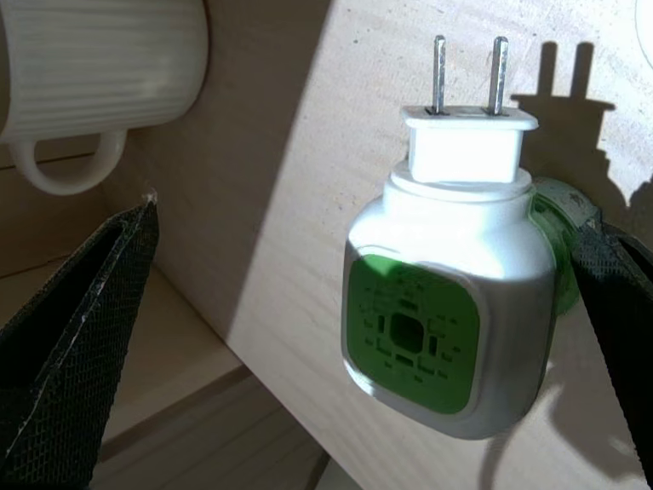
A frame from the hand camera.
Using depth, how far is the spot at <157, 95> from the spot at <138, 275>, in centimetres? 17.5 centimetres
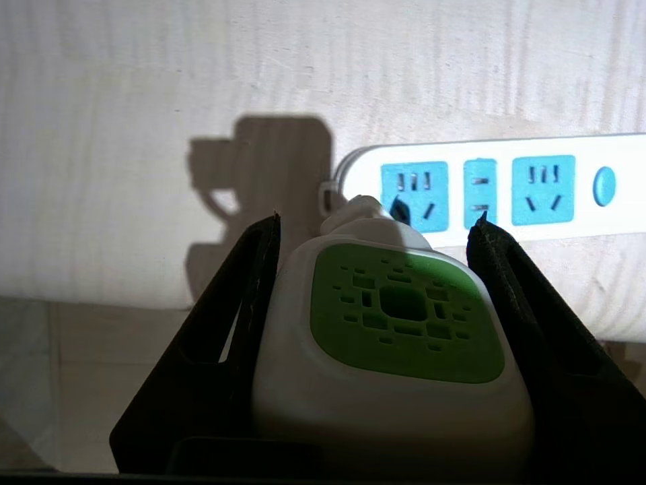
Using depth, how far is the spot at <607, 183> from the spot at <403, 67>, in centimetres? 12.1 centimetres
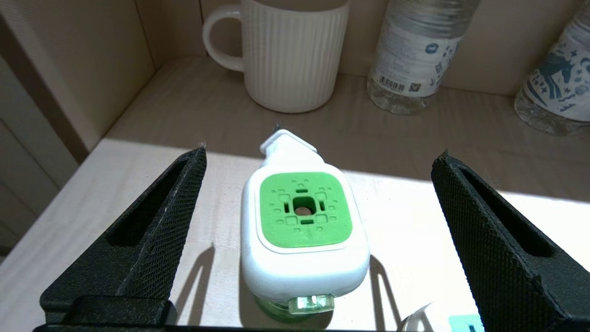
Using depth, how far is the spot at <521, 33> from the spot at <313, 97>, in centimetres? 21.0 centimetres
